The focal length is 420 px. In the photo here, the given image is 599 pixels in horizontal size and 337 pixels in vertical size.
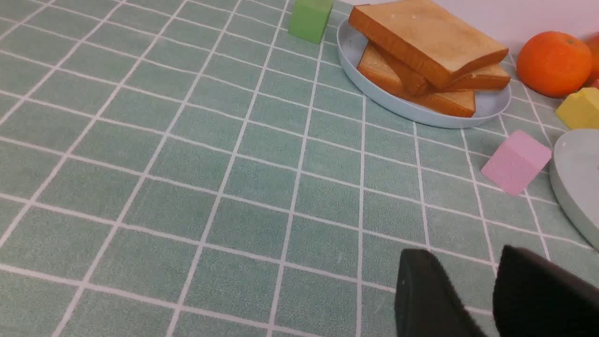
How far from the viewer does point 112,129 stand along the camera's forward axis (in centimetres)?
28.9

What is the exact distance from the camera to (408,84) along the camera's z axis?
38.6 cm

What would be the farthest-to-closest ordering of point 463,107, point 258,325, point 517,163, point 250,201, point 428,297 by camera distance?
point 463,107 → point 517,163 → point 250,201 → point 258,325 → point 428,297

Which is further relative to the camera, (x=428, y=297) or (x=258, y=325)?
(x=258, y=325)

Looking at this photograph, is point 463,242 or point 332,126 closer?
point 463,242

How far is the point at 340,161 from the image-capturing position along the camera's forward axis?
324 mm

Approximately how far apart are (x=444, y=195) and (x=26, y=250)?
0.898 ft

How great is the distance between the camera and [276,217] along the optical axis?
0.271m

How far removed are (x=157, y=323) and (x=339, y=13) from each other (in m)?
0.416

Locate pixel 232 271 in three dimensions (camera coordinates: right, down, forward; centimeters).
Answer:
(-3.7, 5.7, 23.6)

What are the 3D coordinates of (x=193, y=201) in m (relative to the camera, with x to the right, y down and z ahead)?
(-0.066, 0.021, 0.263)

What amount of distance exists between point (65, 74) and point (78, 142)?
0.074m

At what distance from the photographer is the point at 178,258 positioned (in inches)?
9.18

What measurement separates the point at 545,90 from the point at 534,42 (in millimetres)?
55

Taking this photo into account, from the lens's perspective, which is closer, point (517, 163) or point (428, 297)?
point (428, 297)

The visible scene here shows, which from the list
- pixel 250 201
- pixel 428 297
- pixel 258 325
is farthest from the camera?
pixel 250 201

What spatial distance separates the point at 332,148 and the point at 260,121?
0.060 meters

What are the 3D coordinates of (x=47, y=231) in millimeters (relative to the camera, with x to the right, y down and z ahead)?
(-133, 33, 226)

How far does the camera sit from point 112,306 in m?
0.207

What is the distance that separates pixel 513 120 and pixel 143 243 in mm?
375

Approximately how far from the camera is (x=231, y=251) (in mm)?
245

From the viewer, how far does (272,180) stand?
29.3cm

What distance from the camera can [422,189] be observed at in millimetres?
325
